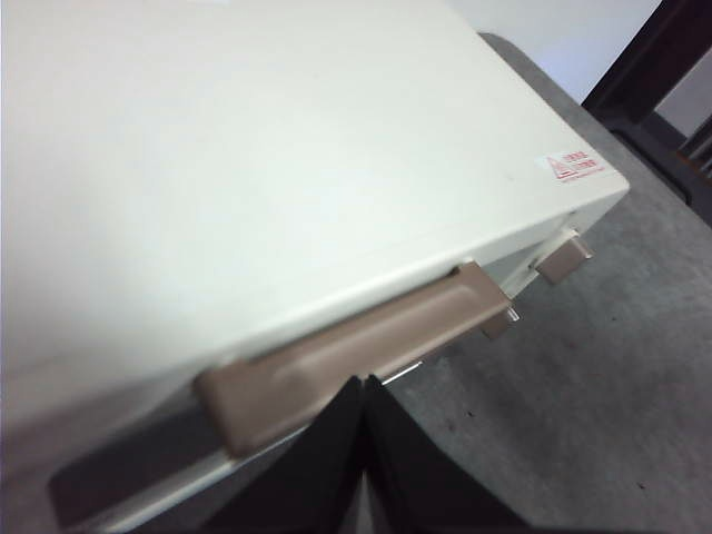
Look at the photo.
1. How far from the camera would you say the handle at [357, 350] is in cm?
17.8 centimeters
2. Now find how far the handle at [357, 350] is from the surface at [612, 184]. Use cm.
20.6 centimeters
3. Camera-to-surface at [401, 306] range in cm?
19.8 centimeters
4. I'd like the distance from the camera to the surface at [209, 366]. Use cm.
15.3 centimeters
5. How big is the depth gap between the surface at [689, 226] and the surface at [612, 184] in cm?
47.7 centimeters
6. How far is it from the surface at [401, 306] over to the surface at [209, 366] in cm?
7.7 centimeters
